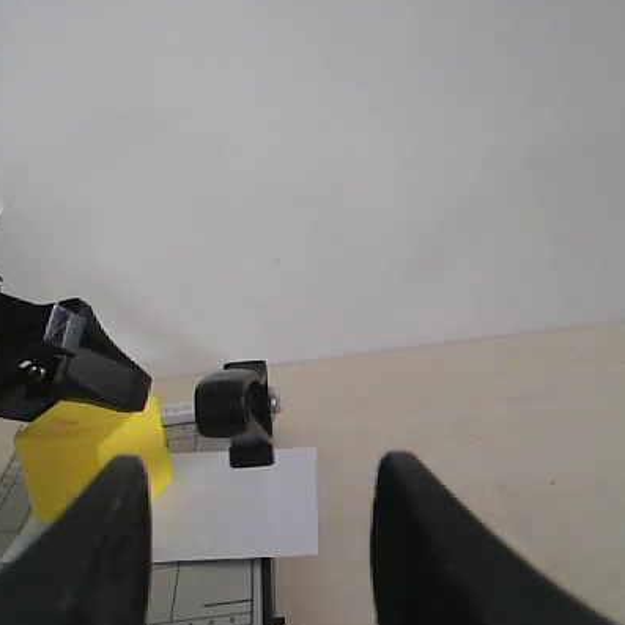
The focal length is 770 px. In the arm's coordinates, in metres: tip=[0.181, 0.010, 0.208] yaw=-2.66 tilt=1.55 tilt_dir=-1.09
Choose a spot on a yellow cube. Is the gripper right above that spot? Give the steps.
Yellow cube: at (73, 440)
Spot straight below the gripper: below the picture
Gap right in the picture ≈ -0.124 m
Gap up in the picture ≈ 0.277 m
Picture right, in the arm's axes = (cos(yaw), sin(yaw)) = (cos(-2.66), sin(-2.66)) = (-0.886, -0.463)
Picture up, in the arm's axes = (-sin(yaw), cos(yaw)) = (0.463, -0.886)
Move = gap right × picture right + gap up × picture up = -0.124 × (-0.886, -0.463) + 0.277 × (0.463, -0.886) = (0.238, -0.188) m
New position = tip + move = (0.181, 0.010) + (0.238, -0.188) = (0.419, -0.178) m
Distance to move = √(0.238² + (-0.188)²) = 0.303 m
Lined up (within 0.02 m)? 0.303 ≥ 0.02, so no
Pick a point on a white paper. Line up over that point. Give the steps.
White paper: at (216, 514)
Spot straight below the gripper: below the picture
Gap right in the picture ≈ -0.053 m
Gap up in the picture ≈ 0.281 m
Picture right, in the arm's axes = (cos(yaw), sin(yaw)) = (cos(-2.66), sin(-2.66)) = (-0.886, -0.463)
Picture up, in the arm's axes = (-sin(yaw), cos(yaw)) = (0.463, -0.886)
Move = gap right × picture right + gap up × picture up = -0.053 × (-0.886, -0.463) + 0.281 × (0.463, -0.886) = (0.177, -0.224) m
New position = tip + move = (0.181, 0.010) + (0.177, -0.224) = (0.358, -0.214) m
Distance to move = √(0.177² + (-0.224)²) = 0.285 m
Already lined up (within 0.02 m)? 0.285 ≥ 0.02, so no
